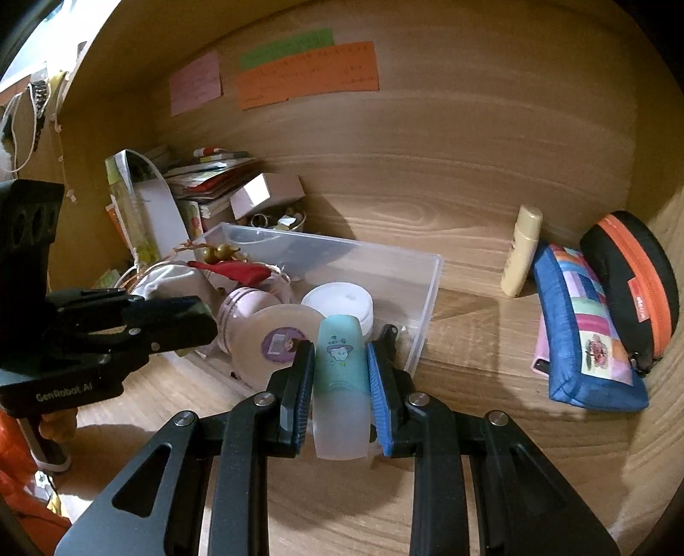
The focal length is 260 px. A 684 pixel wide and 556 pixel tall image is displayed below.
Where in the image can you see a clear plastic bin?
[427, 294]

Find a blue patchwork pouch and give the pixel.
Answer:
(589,337)

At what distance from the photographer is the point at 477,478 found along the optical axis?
54mm

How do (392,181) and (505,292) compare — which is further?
(392,181)

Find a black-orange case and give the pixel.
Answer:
(632, 282)

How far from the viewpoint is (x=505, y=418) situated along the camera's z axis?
0.062 meters

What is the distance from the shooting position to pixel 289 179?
32.6cm

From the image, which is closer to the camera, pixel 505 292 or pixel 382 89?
pixel 382 89

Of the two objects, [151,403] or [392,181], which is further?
[392,181]

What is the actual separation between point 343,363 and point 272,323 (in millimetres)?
75

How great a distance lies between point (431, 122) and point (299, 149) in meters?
0.174

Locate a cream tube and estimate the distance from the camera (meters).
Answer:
(521, 252), 0.221 meters

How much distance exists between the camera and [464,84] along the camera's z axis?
0.621ft

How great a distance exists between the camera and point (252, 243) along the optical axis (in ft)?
0.963

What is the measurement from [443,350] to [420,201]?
176 mm

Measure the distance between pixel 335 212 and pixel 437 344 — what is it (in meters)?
0.221

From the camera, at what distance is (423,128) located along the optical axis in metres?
0.242

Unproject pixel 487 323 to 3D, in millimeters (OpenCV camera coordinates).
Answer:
(150, 40, 233)

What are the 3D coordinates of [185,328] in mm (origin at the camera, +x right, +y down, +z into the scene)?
(-83, 24, 125)

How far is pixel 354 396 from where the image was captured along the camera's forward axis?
9.9cm

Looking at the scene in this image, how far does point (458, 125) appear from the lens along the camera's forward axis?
0.222m
